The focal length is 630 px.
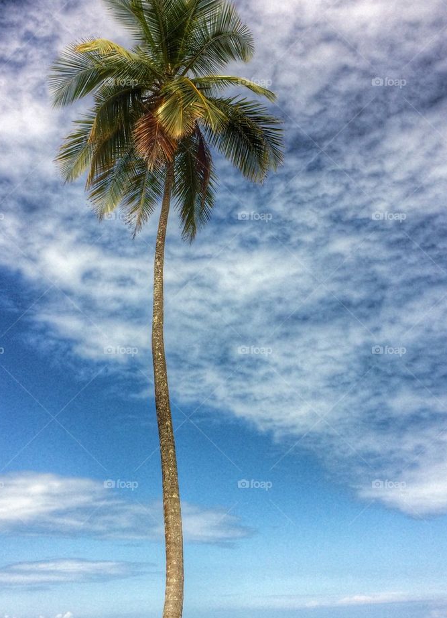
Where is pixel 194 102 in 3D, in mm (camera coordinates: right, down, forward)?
(-638, -4479, 13543)

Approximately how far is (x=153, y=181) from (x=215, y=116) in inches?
128

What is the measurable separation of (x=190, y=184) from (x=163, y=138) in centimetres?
290

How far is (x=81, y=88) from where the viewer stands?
15.1m

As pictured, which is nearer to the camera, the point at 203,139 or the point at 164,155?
the point at 164,155

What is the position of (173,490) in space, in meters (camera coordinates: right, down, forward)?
(-0.98, 3.52, 12.14)

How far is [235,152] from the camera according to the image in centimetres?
1626

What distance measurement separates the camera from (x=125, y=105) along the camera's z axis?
49.2ft

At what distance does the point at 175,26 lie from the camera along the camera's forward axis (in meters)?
15.0

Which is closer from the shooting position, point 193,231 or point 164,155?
point 164,155

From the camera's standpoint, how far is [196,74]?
1563 cm

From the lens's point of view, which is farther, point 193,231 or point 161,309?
point 193,231

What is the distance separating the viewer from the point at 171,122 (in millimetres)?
13023

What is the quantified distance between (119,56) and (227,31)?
287 centimetres

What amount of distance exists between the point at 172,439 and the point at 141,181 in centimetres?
717

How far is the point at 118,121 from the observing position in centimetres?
1489

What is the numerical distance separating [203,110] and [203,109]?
14 millimetres

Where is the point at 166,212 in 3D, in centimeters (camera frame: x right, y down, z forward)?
(-135, -230, 1482)

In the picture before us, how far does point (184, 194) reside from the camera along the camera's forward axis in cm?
1649

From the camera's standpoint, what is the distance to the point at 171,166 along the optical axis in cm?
1511

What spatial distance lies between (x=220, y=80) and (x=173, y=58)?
52.0 inches
